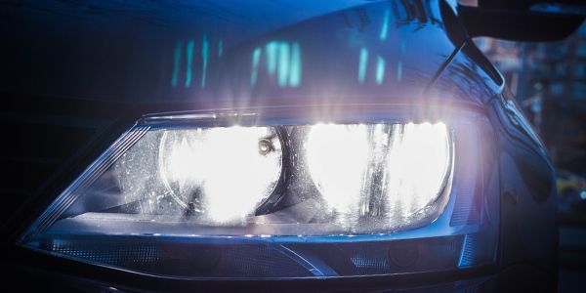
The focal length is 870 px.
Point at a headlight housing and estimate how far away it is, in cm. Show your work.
Position in the image: (277, 198)
Opposite edges: (31, 226), (484, 190)
Span in pixels = sqrt((484 - 31)**2 + (226 - 190)**2) = 454 px
Physical span ~ 54.0 cm
Depth = focal length * physical span / span in pixels = 870 * 54.0 / 454 = 103.5 cm
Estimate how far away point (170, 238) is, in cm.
97.9
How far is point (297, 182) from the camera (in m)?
1.054
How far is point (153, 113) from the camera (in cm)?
100.3
